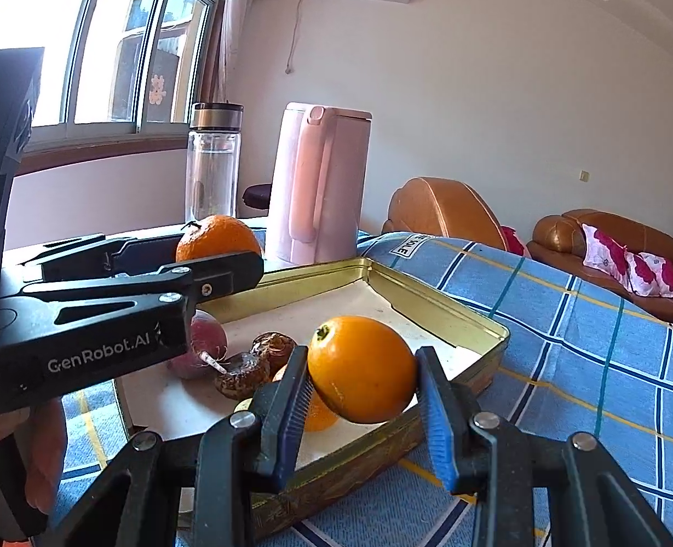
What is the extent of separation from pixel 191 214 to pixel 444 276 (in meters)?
0.328

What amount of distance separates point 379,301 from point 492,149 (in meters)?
2.384

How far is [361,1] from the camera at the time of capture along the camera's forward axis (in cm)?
190.0

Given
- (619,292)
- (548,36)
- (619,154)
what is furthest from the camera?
(619,154)

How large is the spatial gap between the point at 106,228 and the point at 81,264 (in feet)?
4.833

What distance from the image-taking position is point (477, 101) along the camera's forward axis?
211.7 centimetres

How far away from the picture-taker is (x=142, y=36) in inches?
47.10

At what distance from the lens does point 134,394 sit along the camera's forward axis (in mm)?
200

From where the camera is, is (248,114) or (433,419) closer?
(433,419)

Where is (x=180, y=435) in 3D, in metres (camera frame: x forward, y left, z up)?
(0.180, 0.101, -0.102)

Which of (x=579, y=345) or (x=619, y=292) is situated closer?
(x=579, y=345)

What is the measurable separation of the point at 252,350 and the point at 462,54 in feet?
8.573

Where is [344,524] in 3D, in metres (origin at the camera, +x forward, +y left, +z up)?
(0.145, -0.001, -0.135)

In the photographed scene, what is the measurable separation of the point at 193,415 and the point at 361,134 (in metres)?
0.376

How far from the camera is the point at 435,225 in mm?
1300

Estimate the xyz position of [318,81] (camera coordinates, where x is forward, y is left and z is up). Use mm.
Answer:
(2187, 150, 1403)

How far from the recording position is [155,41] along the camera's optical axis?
48.16 inches

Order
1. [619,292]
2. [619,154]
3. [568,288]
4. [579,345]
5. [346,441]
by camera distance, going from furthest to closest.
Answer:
[619,154] > [619,292] > [568,288] > [579,345] > [346,441]

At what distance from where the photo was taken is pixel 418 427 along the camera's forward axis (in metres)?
0.187

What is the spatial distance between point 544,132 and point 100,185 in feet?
9.569

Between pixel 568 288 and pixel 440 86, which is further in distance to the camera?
pixel 440 86

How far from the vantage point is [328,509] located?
0.154 m

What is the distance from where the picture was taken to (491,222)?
1.251 m
